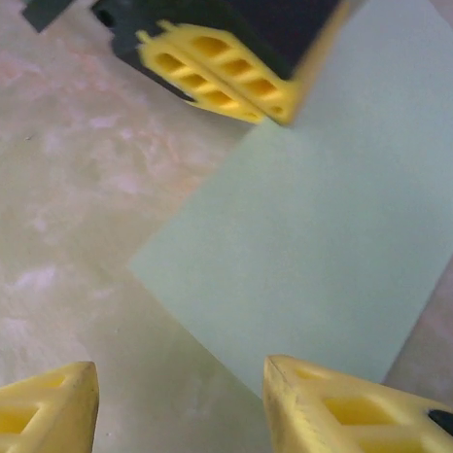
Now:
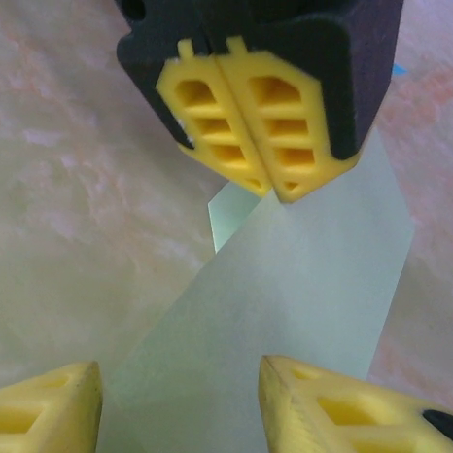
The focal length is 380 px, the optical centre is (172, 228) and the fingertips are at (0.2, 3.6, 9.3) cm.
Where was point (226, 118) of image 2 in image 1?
[196, 72]
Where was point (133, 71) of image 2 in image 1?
[127, 59]
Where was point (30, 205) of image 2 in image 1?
[102, 174]
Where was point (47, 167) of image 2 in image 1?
[111, 143]
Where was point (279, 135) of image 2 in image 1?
[239, 74]
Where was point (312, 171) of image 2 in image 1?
[280, 95]
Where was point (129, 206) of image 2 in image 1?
[180, 158]
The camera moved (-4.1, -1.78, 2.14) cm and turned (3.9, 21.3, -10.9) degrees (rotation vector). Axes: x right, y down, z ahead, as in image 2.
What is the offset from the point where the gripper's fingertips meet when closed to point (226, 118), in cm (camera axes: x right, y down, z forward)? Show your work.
In image 1: (196, 72)
Lens distortion: small
Corrected for the turn = (196, 72) rotated by (-3.9, -21.3, 10.9) degrees = (81, 91)
Parallax in x = 81 - 226 = -145 px
Pixels from centre = 81 - 172 = -91 px
Depth = (focal length * move right - pixels from centre * move ahead) / parallax = (380 * (-4.1) - (-91) * 2.14) / (-145) = (-1558 - (-194.74)) / (-145) = -1363.26 / (-145) = 9.4 cm
Right of the camera = (x - centre x) * depth / focal length = (226 - 172) * 9.4 / 380 = 1.3 cm
Down from the camera = (y - centre y) * depth / focal length = (118 - 228) * 9.4 / 380 = -2.7 cm
From the fingertips = (right, down, depth) - fingertips = (1.3, -2.7, 9.4) - (0.2, 3.6, 9.3) = (1.1, -6.3, 0.1) cm
Between the fingers? no
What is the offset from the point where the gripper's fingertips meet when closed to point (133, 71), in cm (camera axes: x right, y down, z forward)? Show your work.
In image 1: (127, 59)
Lens distortion: small
Corrected for the turn = (127, 59) rotated by (-3.9, -21.3, 10.9) degrees = (9, 54)
Parallax in x = 9 - 133 = -124 px
Pixels from centre = 9 - 172 = -163 px
Depth = (focal length * move right - pixels from centre * move ahead) / parallax = (380 * (-4.1) - (-163) * 2.14) / (-124) = (-1558 - (-348.82)) / (-124) = -1209.18 / (-124) = 9.8 cm
Right of the camera = (x - centre x) * depth / focal length = (133 - 172) * 9.8 / 380 = -1.0 cm
Down from the camera = (y - centre y) * depth / focal length = (71 - 228) * 9.8 / 380 = -4.0 cm
From the fingertips = (right, down, depth) - fingertips = (-1.0, -4.0, 9.8) - (0.2, 3.6, 9.3) = (-1.2, -7.6, 0.5) cm
Between the fingers? no
